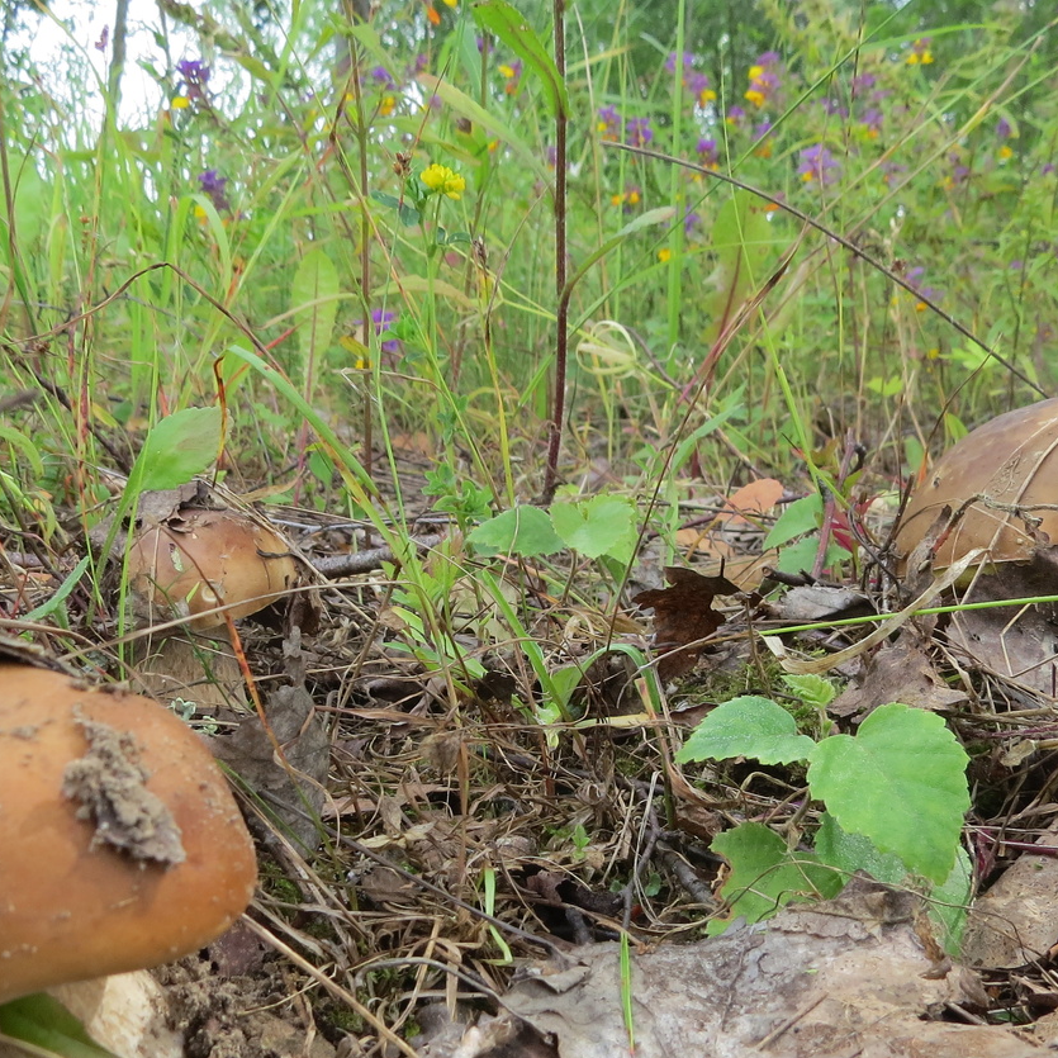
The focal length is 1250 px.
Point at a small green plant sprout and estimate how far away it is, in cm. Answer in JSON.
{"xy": [860, 803], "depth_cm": 20.8}
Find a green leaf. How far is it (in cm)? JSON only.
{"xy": [898, 786], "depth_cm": 20.9}
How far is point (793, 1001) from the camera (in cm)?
21.7
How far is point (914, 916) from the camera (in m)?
0.231
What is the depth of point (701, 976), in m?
0.224
